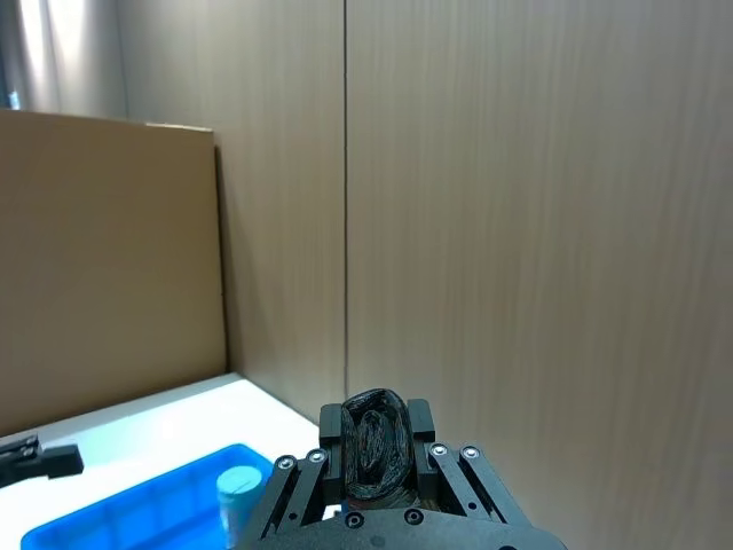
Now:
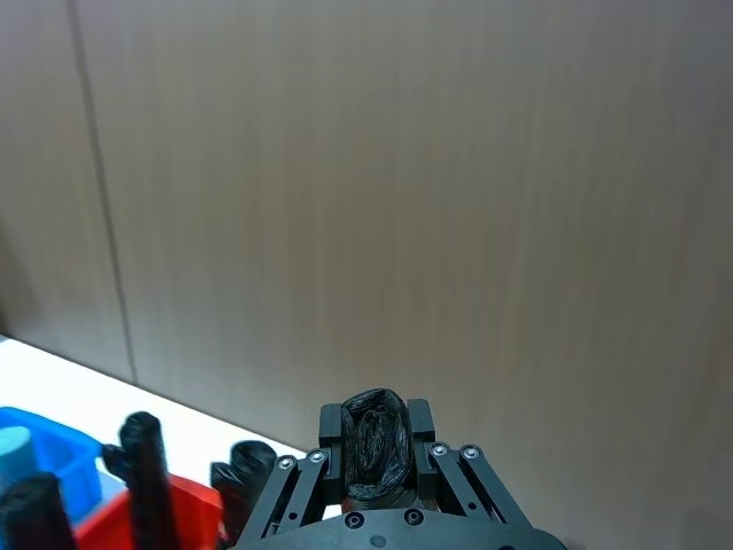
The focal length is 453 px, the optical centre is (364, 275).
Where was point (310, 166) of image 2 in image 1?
[590, 218]
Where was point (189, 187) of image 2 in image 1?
[435, 243]
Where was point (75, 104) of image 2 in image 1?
[334, 168]
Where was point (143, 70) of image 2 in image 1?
[403, 130]
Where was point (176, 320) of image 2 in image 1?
[401, 383]
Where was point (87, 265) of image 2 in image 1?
[321, 317]
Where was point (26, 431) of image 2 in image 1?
[258, 473]
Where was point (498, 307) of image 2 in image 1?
out of view
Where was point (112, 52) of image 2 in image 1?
[375, 117]
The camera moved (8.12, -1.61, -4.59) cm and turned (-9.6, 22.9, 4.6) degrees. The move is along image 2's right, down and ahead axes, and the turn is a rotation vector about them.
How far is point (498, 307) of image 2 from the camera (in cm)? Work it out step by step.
In image 1: out of view, so can't triangulate
Estimated depth ~ 42.8 cm
